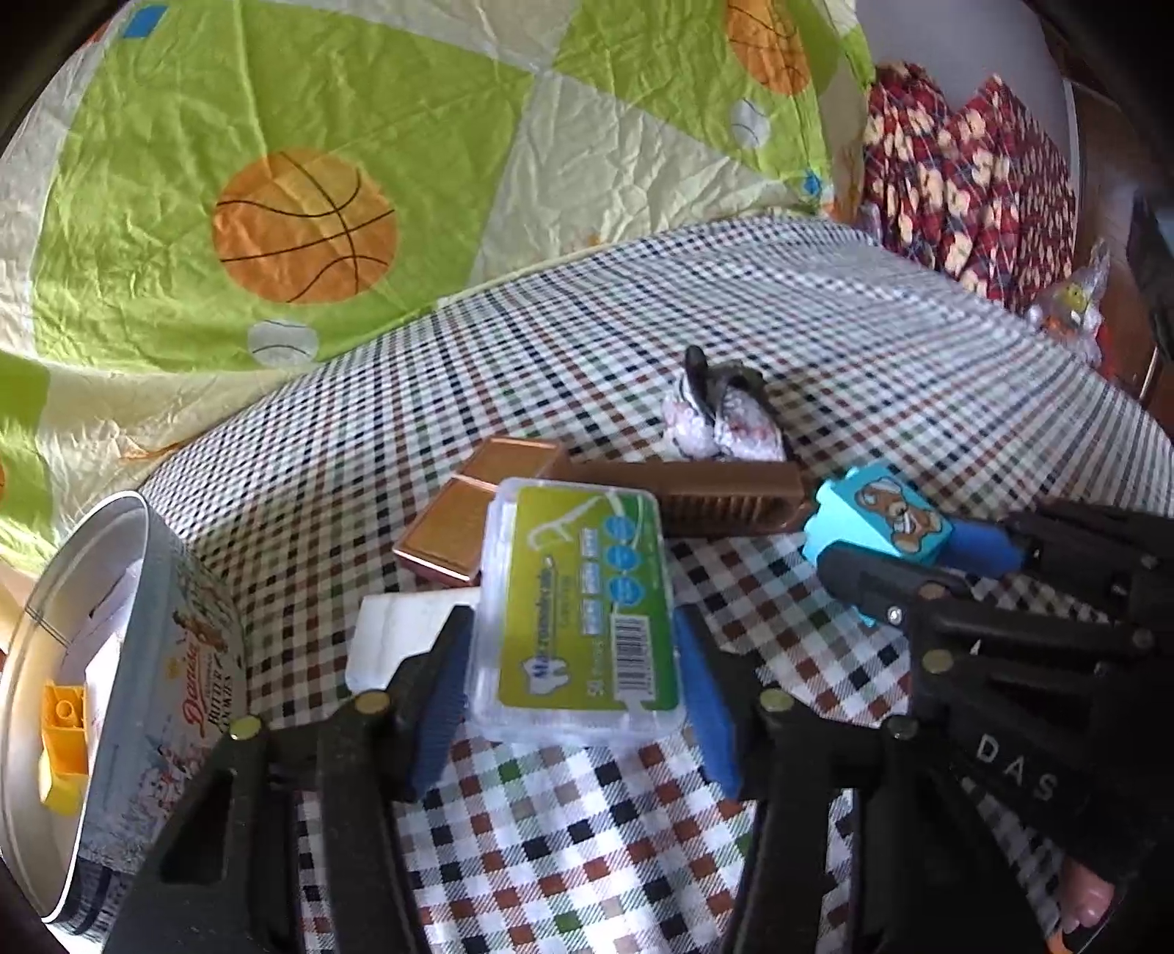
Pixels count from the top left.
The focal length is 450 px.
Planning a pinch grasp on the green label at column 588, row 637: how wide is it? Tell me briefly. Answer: The physical width of the green label at column 588, row 637 comes out to 4.2 centimeters.
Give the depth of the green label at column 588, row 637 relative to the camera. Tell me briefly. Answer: The green label at column 588, row 637 is at a depth of 10.6 centimeters.
